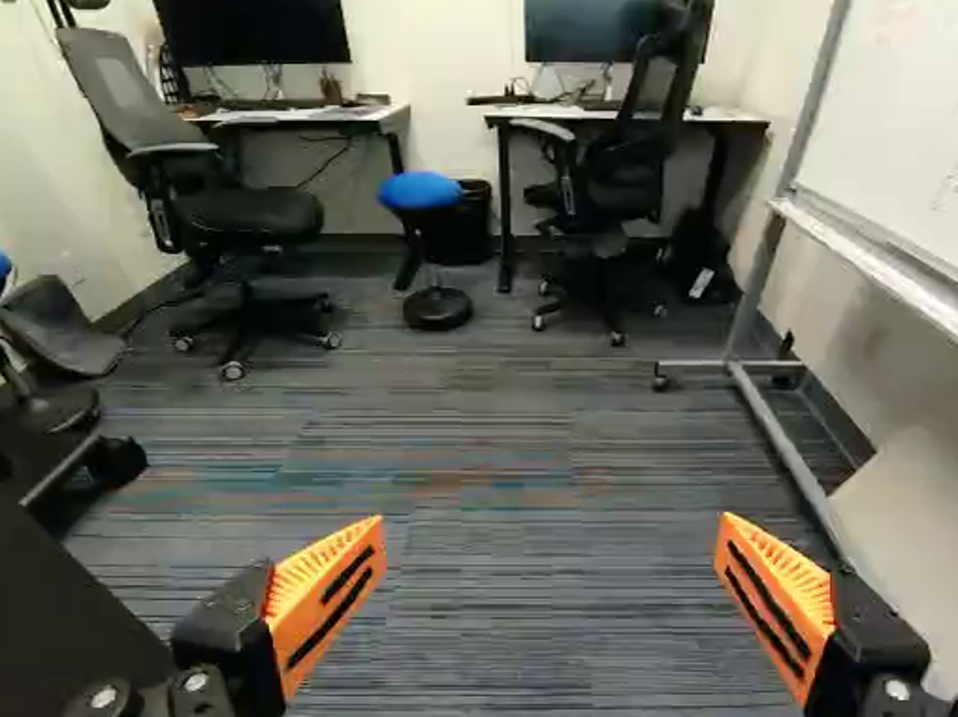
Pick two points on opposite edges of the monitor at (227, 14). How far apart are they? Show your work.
True size: about 79.8 cm
Opposite edges: (159, 16), (342, 12)
Size in the image = sqrt((342 - 159)^2 + (16 - 12)^2) = 183 px
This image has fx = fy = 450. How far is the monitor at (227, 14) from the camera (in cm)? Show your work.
Distance = focal length * true size / size in the image = 450 * 79.8 / 183 = 196.2 cm
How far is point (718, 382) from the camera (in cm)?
174.2
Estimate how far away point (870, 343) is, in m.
1.335
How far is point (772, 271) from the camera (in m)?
1.903
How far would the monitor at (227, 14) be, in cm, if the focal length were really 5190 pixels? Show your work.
Distance = focal length * true size / size in the image = 5190 * 79.8 / 183 = 2263.2 cm
